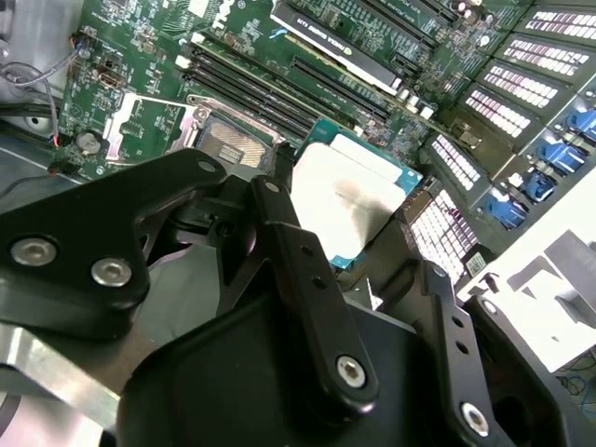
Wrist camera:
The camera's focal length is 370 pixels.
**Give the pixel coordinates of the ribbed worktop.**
No ribbed worktop in this image

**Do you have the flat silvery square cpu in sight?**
Yes

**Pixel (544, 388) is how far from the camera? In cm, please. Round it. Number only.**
9

